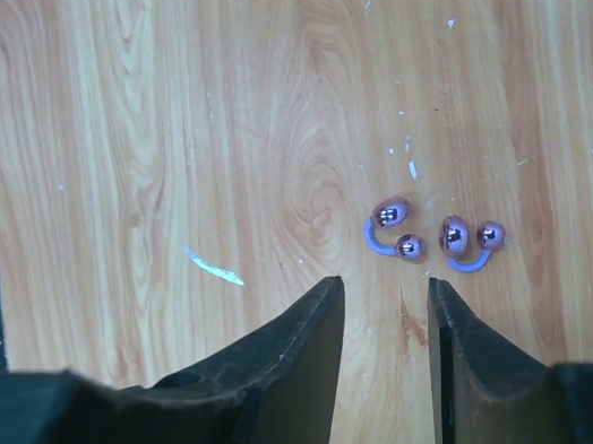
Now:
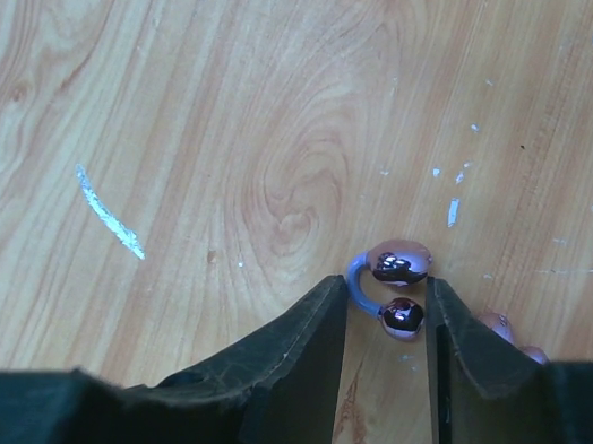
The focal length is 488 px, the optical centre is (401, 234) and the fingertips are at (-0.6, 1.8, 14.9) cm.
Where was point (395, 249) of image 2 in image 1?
[384, 205]
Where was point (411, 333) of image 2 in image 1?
[420, 253]
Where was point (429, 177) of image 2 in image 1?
[389, 156]
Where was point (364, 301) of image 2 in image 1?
[381, 248]
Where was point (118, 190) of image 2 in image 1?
[212, 250]
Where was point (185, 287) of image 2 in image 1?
[274, 290]
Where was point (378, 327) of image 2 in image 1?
[399, 259]
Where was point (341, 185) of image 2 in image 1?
[338, 186]
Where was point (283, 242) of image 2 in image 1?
[320, 236]
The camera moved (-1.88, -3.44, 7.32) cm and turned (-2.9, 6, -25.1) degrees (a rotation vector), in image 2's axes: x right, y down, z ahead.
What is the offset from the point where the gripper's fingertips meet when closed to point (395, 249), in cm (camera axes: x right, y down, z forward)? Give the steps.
Match in image 1: (384, 205)
Lens distortion: small
Corrected for the turn = (384, 205) rotated by (2.9, -6, 25.1) degrees = (353, 165)
Shift in y = 165 - 249 = -84 px
Pixels from centre = 165 - 234 = -69 px
Depth = (focal length · move down - pixels from centre · move ahead) / shift = (488 · (-3.44) - (-69) · 7.32) / (-84) = (-1678.72 - (-505.08)) / (-84) = -1173.64 / (-84) = 14.0 cm
Right of the camera = (x - centre x) · depth / focal length = (395 - 401) · 14.0 / 488 = -0.2 cm
Down from the camera = (y - centre y) · depth / focal length = (249 - 234) · 14.0 / 488 = 0.4 cm
From the fingertips = (right, down, depth) - fingertips = (-0.2, 0.4, 14.0) - (-0.6, 1.8, 14.9) = (0.4, -1.4, -0.9) cm
Between the fingers? maybe
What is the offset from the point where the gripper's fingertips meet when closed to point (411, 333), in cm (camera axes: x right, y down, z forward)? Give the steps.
Match in image 1: (420, 253)
Lens distortion: small
Corrected for the turn = (420, 253) rotated by (2.9, -6, 25.1) degrees = (366, 224)
Shift in y = 224 - 333 = -109 px
Pixels from centre = 224 - 234 = -10 px
Depth = (focal length · move down - pixels from centre · move ahead) / shift = (488 · (-3.44) - (-10) · 7.32) / (-109) = (-1678.72 - (-73.2)) / (-109) = -1605.52 / (-109) = 14.7 cm
Right of the camera = (x - centre x) · depth / focal length = (411 - 401) · 14.7 / 488 = 0.3 cm
Down from the camera = (y - centre y) · depth / focal length = (333 - 234) · 14.7 / 488 = 3.0 cm
From the fingertips = (right, down, depth) - fingertips = (0.3, 3.0, 14.7) - (-0.6, 1.8, 14.9) = (0.9, 1.2, -0.2) cm
Between the fingers? yes
